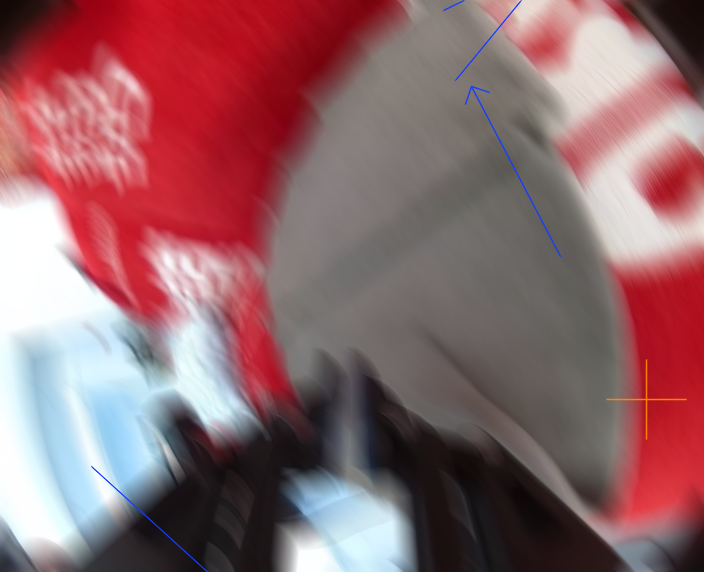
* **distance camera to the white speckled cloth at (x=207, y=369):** 81.5 centimetres
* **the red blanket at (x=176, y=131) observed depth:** 26.5 centimetres
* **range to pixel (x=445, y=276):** 15.4 centimetres
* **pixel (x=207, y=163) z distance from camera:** 31.6 centimetres
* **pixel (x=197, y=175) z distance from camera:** 33.6 centimetres
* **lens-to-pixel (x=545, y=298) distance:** 10.2 centimetres
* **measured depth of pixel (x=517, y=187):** 10.5 centimetres
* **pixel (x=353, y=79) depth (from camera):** 20.8 centimetres
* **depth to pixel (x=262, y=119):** 27.5 centimetres
